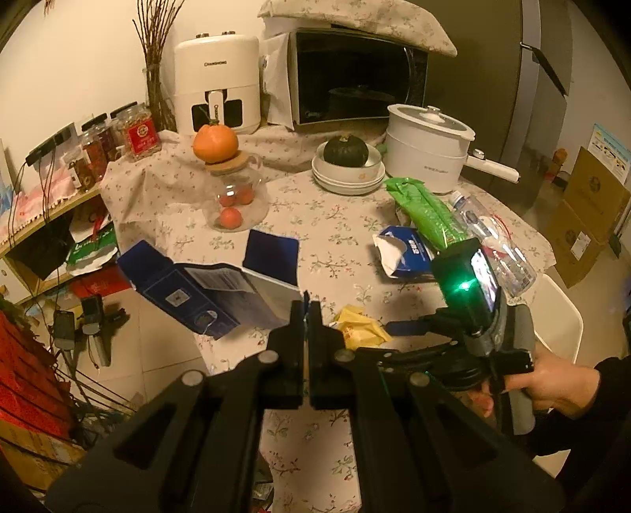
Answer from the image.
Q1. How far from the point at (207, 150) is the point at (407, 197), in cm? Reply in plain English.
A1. Straight line: 34.0 centimeters.

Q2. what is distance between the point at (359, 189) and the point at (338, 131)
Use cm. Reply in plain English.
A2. About 22.9 centimeters, straight-line.

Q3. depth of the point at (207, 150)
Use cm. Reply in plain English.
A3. It's 35.6 centimeters away.

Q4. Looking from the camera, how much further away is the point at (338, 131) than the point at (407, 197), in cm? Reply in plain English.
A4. 24.4 centimeters.

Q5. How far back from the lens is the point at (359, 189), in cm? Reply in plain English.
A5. Maybe 49.5 centimeters.

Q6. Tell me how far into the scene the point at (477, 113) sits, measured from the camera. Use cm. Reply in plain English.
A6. It's about 57.7 centimeters away.

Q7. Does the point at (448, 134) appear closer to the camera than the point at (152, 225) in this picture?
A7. Yep

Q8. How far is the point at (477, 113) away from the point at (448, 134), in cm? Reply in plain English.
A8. Somewhere around 39.4 centimeters.

